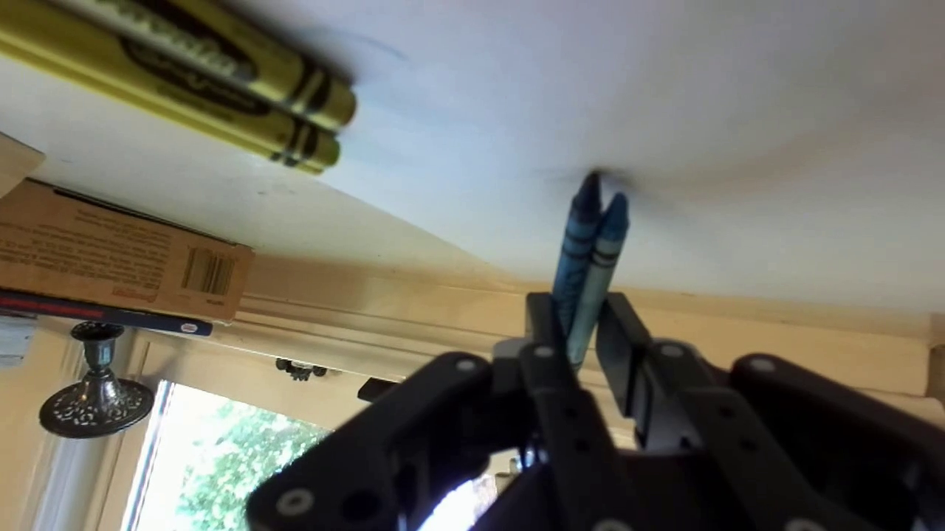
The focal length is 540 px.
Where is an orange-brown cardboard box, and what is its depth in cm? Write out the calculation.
Location: (133, 254)
Edges: (113, 306), (130, 212)
Size in pixels = √((130 - 113)² + (306 - 212)²) = 96 px
Real size ≈ 5.2 cm
Distance = focal length · real size / size in pixels = 540 · 5.2 / 96 = 29.2 cm
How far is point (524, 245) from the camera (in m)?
0.220
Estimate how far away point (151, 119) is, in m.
0.144
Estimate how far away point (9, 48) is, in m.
0.093
